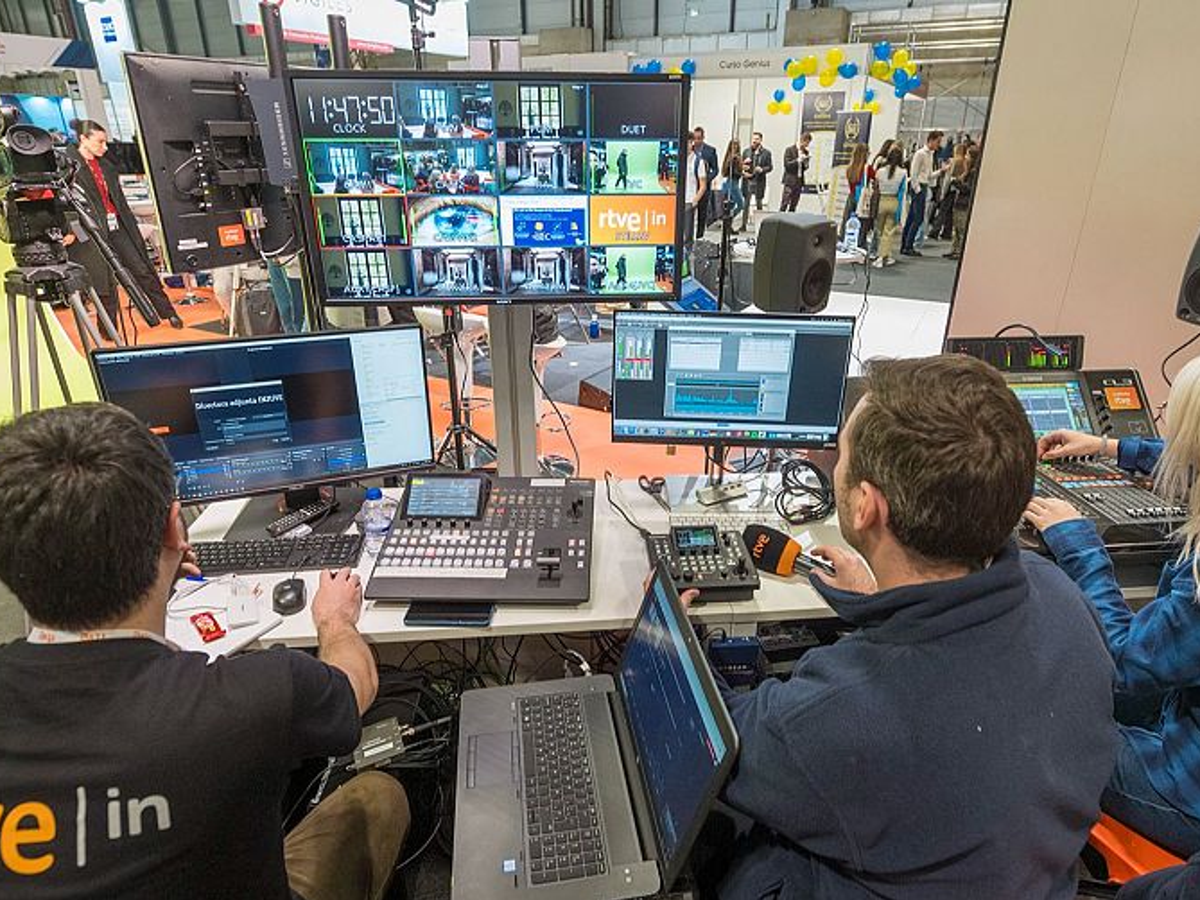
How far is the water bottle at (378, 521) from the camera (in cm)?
189.7
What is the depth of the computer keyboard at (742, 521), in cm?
194.5
